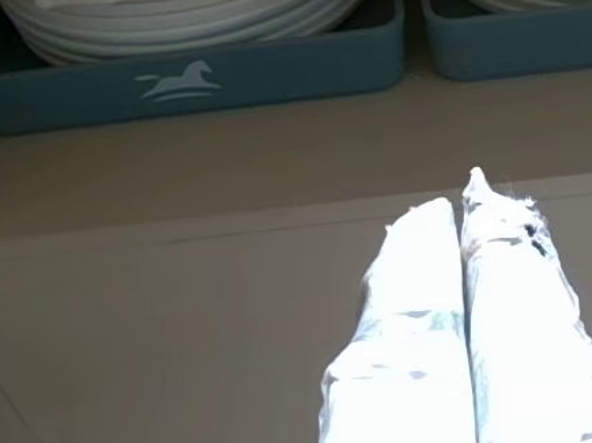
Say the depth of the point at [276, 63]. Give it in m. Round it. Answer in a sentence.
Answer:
The depth is 0.48 m.
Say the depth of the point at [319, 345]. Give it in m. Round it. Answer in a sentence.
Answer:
The depth is 0.51 m.
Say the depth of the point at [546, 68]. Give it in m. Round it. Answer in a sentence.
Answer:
The depth is 0.47 m.
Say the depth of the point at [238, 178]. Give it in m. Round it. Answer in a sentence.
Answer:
The depth is 0.46 m.
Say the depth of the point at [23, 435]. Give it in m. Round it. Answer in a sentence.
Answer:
The depth is 0.59 m.
